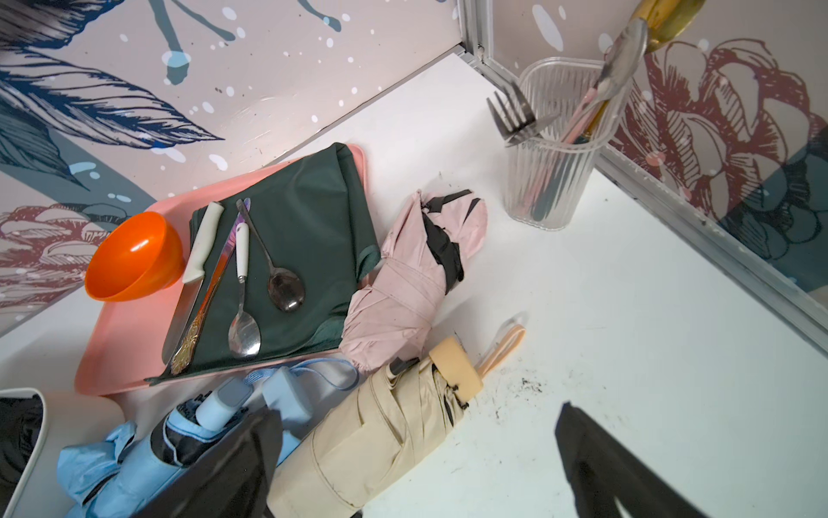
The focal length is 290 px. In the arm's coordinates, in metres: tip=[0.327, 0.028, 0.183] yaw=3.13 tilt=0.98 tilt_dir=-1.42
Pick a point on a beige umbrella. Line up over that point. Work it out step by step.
Beige umbrella: pixel (368, 439)
Going straight down, the gripper lands at: (465, 425)
Offset right in the image ≈ -0.064 m
Offset up in the image ≈ -0.009 m
Image right, in the arm's axes = (cos(yaw), sin(yaw)) = (cos(3.13), sin(3.13)) = (-1.000, 0.012)
Image up, in the arm's axes = (-sin(yaw), cos(yaw)) = (-0.012, -1.000)
Move = offset right × image right + offset up × image up = -0.064 × (-1.000, 0.012) + (-0.009) × (-0.012, -1.000) = (0.064, 0.008) m
New position = tip + move = (0.327, 0.028) + (0.064, 0.008) = (0.391, 0.036) m
Length of the move = √(0.064² + 0.008²) = 0.064 m
Lined up before moving (within 0.02 m)? 0.064 ≥ 0.02, so no
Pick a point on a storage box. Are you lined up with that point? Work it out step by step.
Storage box: pixel (75, 418)
Going straight down, the gripper lands at: (465, 425)
Offset right in the image ≈ -0.361 m
Offset up in the image ≈ 0.003 m
Image right, in the arm's axes = (cos(yaw), sin(yaw)) = (cos(3.13), sin(3.13)) = (-1.000, 0.012)
Image up, in the arm's axes = (-sin(yaw), cos(yaw)) = (-0.012, -1.000)
Move = offset right × image right + offset up × image up = -0.361 × (-1.000, 0.012) + 0.003 × (-0.012, -1.000) = (0.361, -0.007) m
New position = tip + move = (0.327, 0.028) + (0.361, -0.007) = (0.688, 0.021) m
Length of the move = √(0.361² + (-0.007)²) = 0.361 m
Lined up (within 0.02 m)? 0.361 ≥ 0.02, so no
